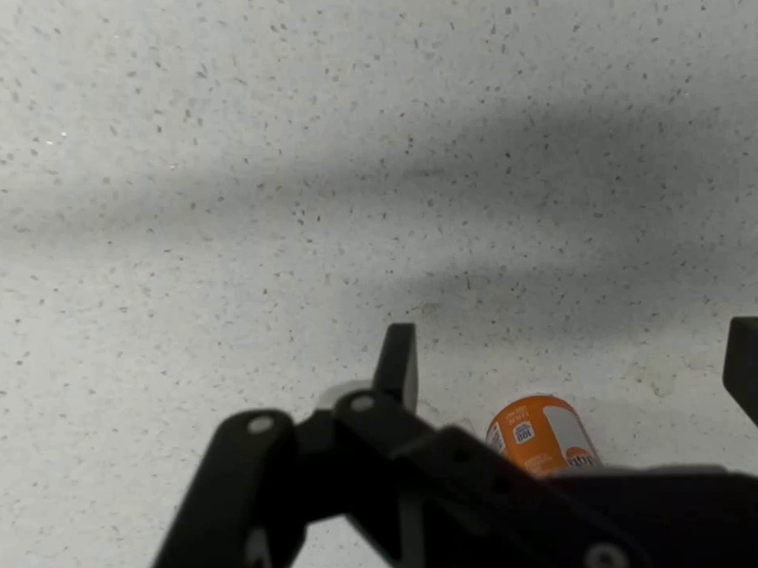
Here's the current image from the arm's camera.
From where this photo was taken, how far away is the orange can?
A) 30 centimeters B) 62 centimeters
A) 30 centimeters
